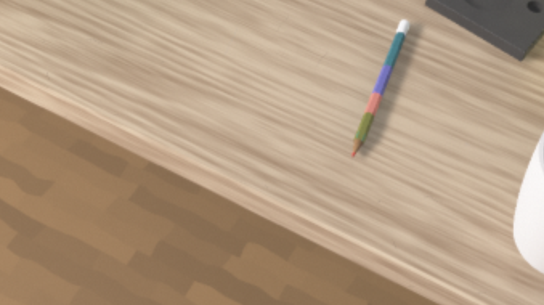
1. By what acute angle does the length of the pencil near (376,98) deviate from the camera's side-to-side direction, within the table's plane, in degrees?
69
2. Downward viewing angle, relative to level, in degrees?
57
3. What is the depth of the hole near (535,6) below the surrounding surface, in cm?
0.6
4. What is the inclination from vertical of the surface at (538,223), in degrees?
4
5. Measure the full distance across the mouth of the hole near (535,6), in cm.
1.4
